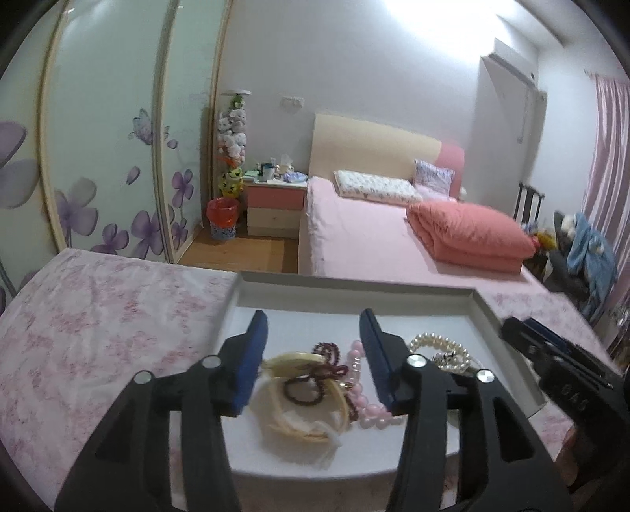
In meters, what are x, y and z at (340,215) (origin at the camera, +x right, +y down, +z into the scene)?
(0.145, -0.235, 1.357)

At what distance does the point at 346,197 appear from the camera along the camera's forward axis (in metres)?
1.639

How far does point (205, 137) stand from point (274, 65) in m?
0.843

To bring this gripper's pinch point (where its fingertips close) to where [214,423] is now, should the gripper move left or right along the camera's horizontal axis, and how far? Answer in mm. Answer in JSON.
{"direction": "left", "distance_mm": 27}

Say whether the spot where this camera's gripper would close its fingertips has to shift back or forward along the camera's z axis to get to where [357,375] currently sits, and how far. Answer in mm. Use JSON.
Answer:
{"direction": "forward", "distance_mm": 63}

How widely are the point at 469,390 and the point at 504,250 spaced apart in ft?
4.320

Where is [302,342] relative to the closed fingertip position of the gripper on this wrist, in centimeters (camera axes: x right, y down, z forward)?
(-1.2, 5.0, 9.9)

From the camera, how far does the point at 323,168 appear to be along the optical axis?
1940 mm

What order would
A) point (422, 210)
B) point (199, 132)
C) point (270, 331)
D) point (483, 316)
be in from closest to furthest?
point (270, 331) → point (483, 316) → point (422, 210) → point (199, 132)

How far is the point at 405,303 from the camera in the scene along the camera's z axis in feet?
0.934

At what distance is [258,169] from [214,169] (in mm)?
390

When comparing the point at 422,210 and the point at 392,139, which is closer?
the point at 422,210

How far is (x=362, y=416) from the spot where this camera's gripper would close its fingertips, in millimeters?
109

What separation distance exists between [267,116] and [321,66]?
25.18 inches

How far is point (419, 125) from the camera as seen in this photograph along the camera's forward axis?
1.811 m

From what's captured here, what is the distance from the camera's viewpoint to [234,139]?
1.648 m

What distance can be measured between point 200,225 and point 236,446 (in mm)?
2030

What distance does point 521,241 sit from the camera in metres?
0.961

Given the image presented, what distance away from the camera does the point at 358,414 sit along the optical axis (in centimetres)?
16.5

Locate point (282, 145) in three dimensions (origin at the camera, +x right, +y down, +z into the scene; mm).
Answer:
(-268, -951, 1895)

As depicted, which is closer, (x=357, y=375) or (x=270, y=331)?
(x=357, y=375)

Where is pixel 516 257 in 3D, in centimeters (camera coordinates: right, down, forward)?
(113.5, 0.4, 100.5)

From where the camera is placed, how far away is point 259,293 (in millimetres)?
267

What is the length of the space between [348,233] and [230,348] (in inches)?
44.73

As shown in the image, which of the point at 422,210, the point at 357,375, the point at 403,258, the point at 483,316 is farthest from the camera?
the point at 422,210

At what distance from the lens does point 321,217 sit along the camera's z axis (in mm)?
1306
